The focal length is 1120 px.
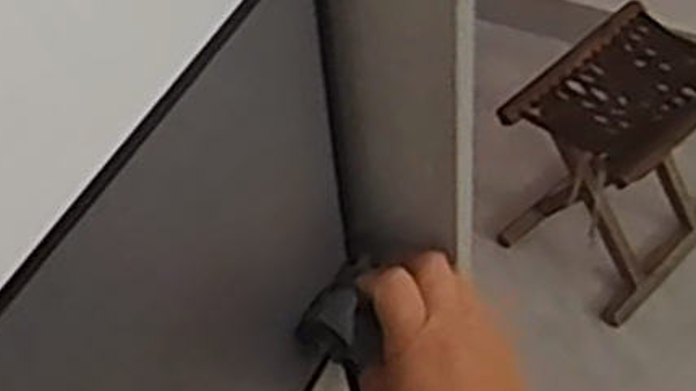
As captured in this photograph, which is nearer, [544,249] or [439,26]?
[439,26]

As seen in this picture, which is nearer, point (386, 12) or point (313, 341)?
point (386, 12)

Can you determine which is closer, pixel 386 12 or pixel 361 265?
pixel 386 12

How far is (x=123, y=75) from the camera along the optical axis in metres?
0.558

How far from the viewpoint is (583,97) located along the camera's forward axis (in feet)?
4.824

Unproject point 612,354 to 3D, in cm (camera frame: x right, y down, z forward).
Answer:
(36.6, 22.1, 155.2)

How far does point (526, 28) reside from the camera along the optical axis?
77.53 inches

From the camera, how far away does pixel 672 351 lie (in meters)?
1.530

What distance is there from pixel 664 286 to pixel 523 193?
0.819 feet

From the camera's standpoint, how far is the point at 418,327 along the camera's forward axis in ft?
1.758

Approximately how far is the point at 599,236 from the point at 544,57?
1.673ft

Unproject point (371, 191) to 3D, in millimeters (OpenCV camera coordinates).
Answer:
(12, -2, 564)

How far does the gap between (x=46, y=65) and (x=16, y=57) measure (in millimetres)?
15

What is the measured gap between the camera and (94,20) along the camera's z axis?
0.551 meters

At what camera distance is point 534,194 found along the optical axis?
5.537 feet

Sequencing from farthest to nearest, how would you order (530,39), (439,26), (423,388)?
(530,39)
(423,388)
(439,26)

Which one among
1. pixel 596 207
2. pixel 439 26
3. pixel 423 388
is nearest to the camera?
pixel 439 26

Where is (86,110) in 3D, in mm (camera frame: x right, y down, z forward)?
(-131, -43, 562)

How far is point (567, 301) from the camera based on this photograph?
64.06 inches

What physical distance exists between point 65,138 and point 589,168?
1041 mm

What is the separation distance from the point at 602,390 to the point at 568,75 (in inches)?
16.84

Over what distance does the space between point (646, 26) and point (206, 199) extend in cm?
110.8

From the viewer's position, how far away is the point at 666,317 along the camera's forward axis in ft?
5.095
